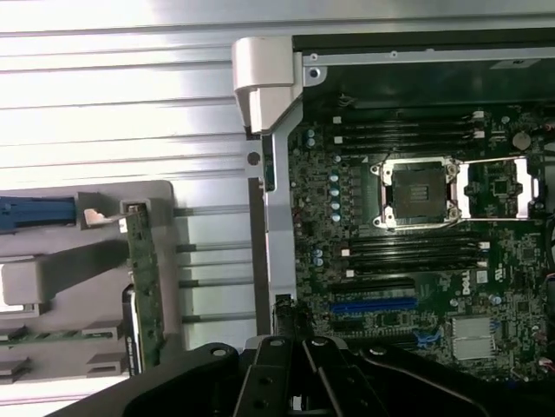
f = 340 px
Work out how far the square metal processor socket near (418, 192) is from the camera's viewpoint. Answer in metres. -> 0.361 metres.
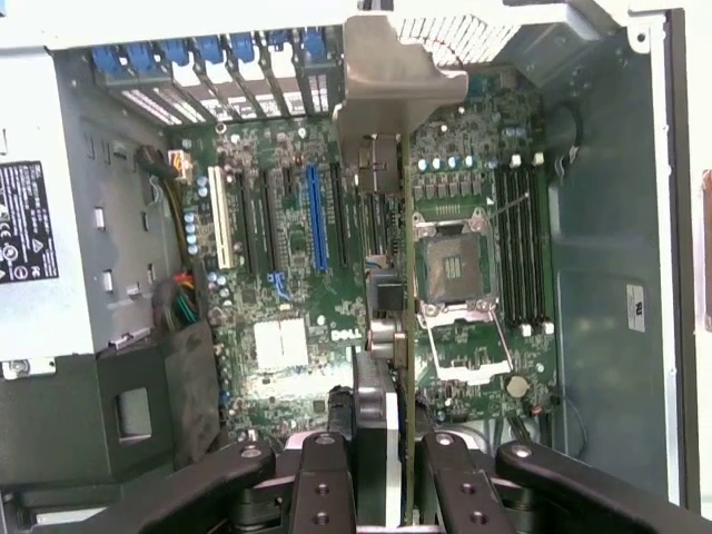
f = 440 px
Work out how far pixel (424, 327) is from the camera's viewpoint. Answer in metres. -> 0.391 metres.
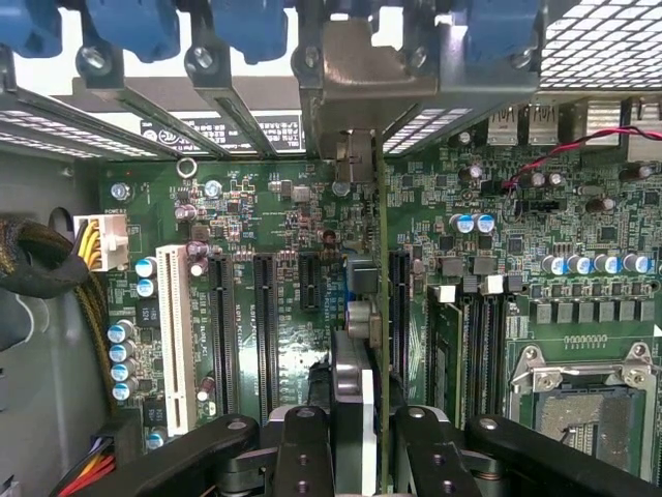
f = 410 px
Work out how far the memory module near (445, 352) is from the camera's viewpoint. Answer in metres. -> 0.177 metres.
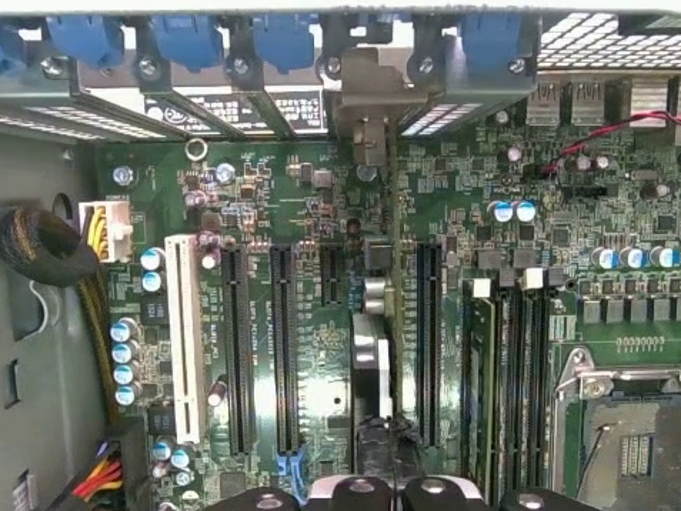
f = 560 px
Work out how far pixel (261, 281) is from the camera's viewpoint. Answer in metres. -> 0.239 metres.
